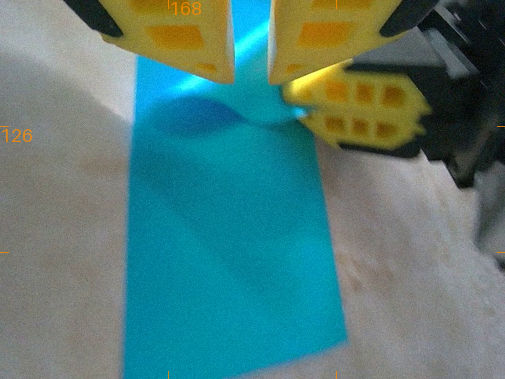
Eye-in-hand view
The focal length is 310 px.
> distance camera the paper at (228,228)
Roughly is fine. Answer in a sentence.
The paper at (228,228) sits 0.12 meters from the camera.
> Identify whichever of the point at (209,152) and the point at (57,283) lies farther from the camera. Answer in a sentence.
Of the point at (209,152) and the point at (57,283), the camera is farther from the point at (209,152).
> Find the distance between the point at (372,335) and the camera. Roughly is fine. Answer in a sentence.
The depth of the point at (372,335) is 0.16 meters.
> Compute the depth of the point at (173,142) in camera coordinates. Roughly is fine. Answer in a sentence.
Seen from the camera, the point at (173,142) lies at a depth of 0.11 meters.
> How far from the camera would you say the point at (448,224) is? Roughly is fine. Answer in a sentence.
The photo places the point at (448,224) at a depth of 0.27 meters.
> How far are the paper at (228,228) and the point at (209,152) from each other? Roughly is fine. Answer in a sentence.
The Euclidean distance from the paper at (228,228) to the point at (209,152) measures 0.03 meters.
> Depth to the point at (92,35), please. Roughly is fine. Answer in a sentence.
The z-distance from the camera to the point at (92,35) is 0.10 meters.
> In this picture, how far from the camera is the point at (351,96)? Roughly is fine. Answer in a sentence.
From the lens, the point at (351,96) is about 0.14 meters away.
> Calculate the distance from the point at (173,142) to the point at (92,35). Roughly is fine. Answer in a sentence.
Taking depth into account, the point at (173,142) and the point at (92,35) are 0.04 meters apart.
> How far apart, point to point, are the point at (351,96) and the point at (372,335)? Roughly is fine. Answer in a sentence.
The vector from the point at (351,96) to the point at (372,335) has a length of 0.12 meters.
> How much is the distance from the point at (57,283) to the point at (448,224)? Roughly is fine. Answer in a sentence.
The segment joining the point at (57,283) and the point at (448,224) has a length of 0.29 meters.
